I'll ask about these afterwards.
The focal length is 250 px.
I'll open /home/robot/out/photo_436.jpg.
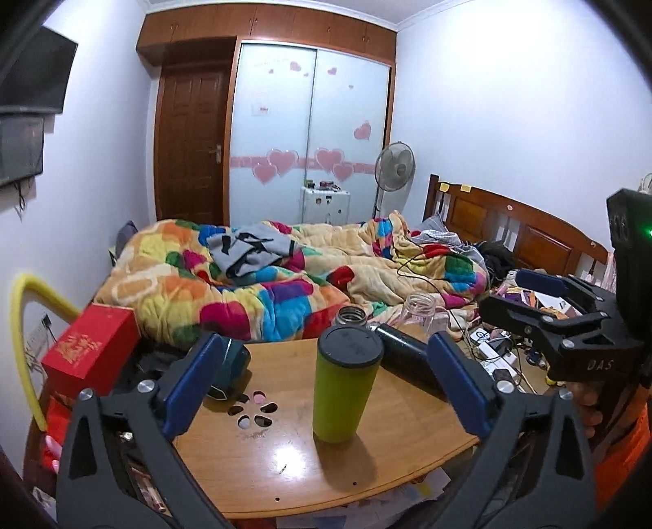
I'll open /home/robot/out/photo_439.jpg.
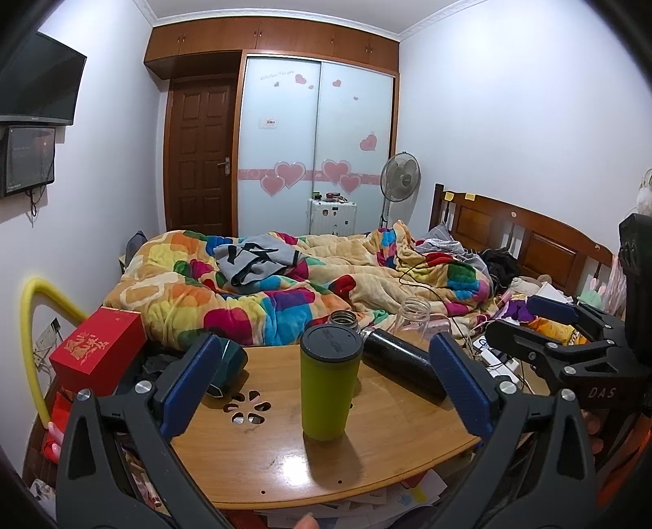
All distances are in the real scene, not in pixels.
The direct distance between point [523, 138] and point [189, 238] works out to 1.89 m.
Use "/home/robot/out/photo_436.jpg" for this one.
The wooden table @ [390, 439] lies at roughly 0.29 m from the camera.
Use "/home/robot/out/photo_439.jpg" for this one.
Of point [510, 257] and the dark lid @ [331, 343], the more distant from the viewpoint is point [510, 257].
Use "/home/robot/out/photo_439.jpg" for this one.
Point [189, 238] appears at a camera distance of 1.09 m.
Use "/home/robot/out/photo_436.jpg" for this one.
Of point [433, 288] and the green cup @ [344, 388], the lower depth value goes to the green cup @ [344, 388].
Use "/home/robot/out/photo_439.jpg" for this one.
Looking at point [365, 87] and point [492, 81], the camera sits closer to point [492, 81].
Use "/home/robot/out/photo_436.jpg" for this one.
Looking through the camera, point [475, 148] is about 1.33 m away.
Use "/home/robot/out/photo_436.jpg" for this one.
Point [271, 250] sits 0.93 m from the camera.
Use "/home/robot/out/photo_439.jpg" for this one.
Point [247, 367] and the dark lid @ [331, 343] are 0.27 m apart.
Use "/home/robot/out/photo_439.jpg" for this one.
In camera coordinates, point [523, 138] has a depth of 0.96 m.
